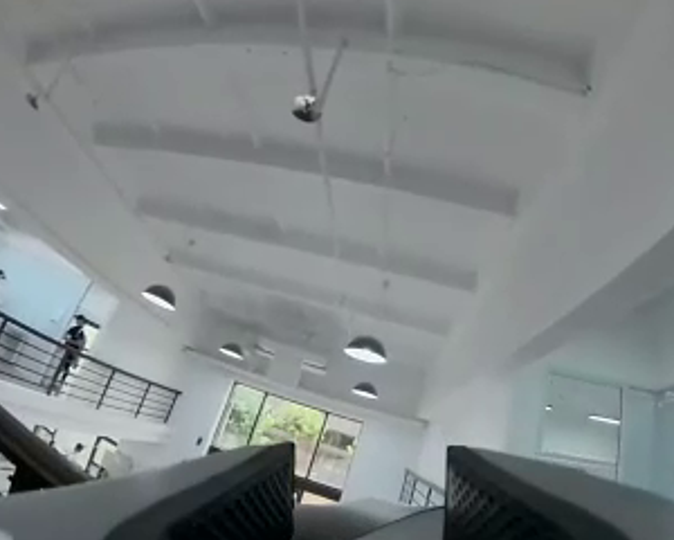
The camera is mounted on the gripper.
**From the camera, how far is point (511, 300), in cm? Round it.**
Roughly 298 cm.

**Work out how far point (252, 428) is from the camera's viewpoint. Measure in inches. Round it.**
Roughly 292 in.

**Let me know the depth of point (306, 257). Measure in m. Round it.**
Roughly 5.38 m.

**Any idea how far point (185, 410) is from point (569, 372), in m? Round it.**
Roughly 8.03 m.

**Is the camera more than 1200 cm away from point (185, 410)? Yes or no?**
No.

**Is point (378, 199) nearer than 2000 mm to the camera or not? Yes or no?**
No.

